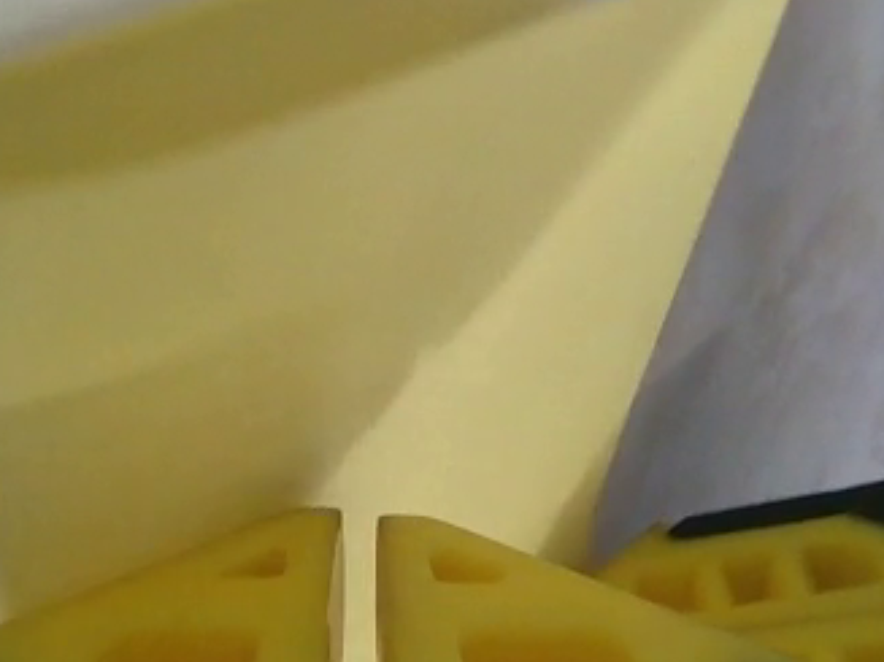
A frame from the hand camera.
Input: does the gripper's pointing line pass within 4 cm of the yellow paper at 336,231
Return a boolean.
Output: True
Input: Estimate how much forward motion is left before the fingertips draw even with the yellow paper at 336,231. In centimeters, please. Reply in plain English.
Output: 2.3 cm ahead.
